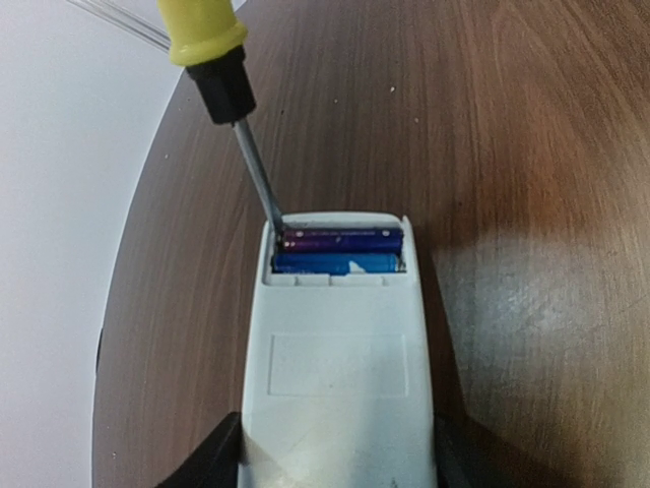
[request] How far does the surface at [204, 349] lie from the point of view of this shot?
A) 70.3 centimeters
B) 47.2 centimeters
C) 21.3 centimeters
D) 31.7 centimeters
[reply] C)
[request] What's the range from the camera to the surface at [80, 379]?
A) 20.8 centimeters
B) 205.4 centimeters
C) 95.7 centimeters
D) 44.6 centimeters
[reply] D)
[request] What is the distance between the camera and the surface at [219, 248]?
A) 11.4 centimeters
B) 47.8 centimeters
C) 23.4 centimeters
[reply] C)
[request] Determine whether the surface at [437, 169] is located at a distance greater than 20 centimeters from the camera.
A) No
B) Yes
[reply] A)
